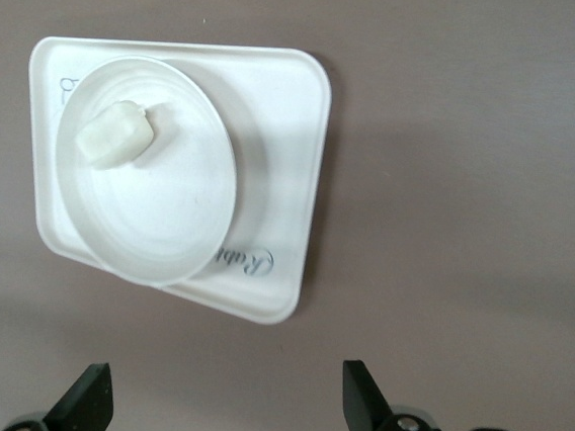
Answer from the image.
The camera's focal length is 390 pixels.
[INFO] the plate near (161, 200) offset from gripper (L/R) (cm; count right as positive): -7
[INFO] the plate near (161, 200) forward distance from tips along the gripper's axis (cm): 21
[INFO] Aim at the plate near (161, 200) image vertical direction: up
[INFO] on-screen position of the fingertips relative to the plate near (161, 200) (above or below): below
